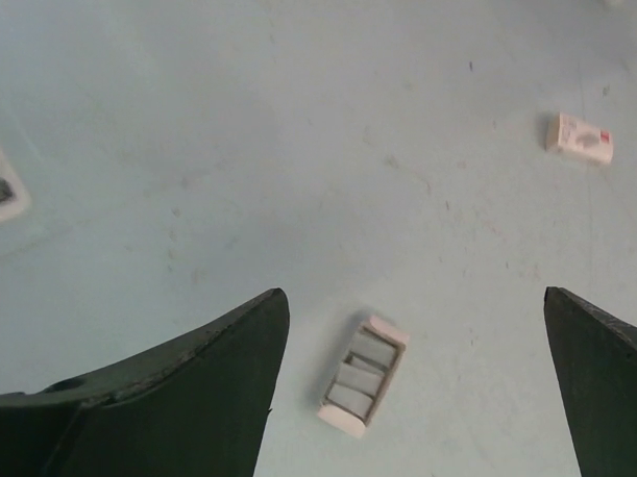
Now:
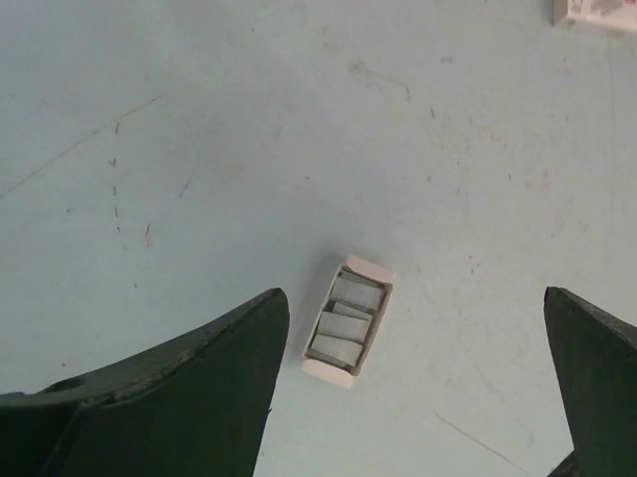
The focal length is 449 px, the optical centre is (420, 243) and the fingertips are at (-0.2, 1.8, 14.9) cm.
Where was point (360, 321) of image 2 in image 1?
[374, 376]
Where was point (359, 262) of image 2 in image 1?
[377, 322]
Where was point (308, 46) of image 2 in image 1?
[351, 140]
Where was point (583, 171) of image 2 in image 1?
[566, 267]
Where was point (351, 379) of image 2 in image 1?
[362, 429]
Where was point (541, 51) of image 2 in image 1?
[536, 168]
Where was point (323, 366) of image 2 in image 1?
[339, 412]
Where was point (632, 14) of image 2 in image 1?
[606, 149]
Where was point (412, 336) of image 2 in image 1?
[417, 396]
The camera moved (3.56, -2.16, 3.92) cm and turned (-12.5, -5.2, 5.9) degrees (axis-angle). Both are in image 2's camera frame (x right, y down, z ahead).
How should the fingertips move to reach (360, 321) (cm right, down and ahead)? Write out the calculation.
Match in image 1: (374, 376)
Lens distortion: small
Without the rotation = (374, 376) rotated by (12.5, 5.2, -5.9) degrees = (424, 276)
Disparity in x = 424 - 360 = 64 px
Pixels from centre = 424 - 420 = 4 px
Depth = (focal length * move right - pixels from centre * move ahead) / disparity = (449 * 3.56 - 4 * 3.92) / 64 = (1598.44 - 15.68) / 64 = 1582.76 / 64 = 24.7 cm
Right of the camera = (x - centre x) * depth / focal length = (360 - 420) * 24.7 / 449 = -3.3 cm
Down from the camera = (y - centre y) * depth / focal length = (321 - 243) * 24.7 / 449 = 4.3 cm
From the fingertips = (right, down, depth) - fingertips = (-3.3, 4.3, 24.7) - (-0.2, 1.8, 14.9) = (-3.1, 2.5, 9.8) cm
Between the fingers? no
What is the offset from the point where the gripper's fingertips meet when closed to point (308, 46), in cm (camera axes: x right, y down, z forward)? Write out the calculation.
Match in image 1: (351, 140)
Lens distortion: small
Without the rotation = (351, 140) rotated by (12.5, 5.2, -5.9) degrees = (373, 38)
Disparity in x = 373 - 308 = 65 px
Pixels from centre = 373 - 420 = -47 px
Depth = (focal length * move right - pixels from centre * move ahead) / disparity = (449 * 3.56 - (-47) * 3.92) / 65 = (1598.44 - (-184.24)) / 65 = 1782.68 / 65 = 27.4 cm
Right of the camera = (x - centre x) * depth / focal length = (308 - 420) * 27.4 / 449 = -6.8 cm
Down from the camera = (y - centre y) * depth / focal length = (46 - 243) * 27.4 / 449 = -12.0 cm
From the fingertips = (right, down, depth) - fingertips = (-6.8, -12.0, 27.4) - (-0.2, 1.8, 14.9) = (-6.6, -13.8, 12.5) cm
Between the fingers? no
